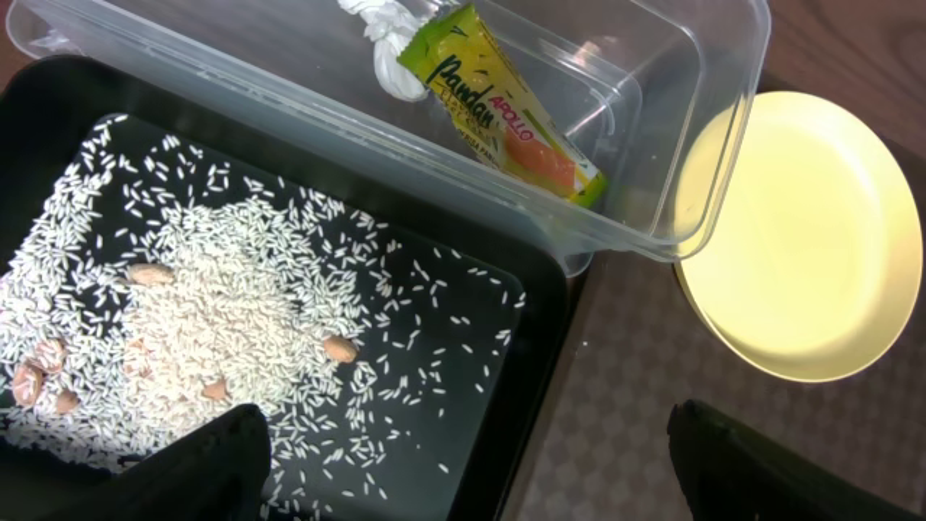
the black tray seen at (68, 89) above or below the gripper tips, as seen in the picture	Above
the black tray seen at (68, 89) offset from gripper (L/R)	Left 7.3 inches
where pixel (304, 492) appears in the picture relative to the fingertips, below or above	Below
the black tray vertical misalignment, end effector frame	Up 1.9 inches
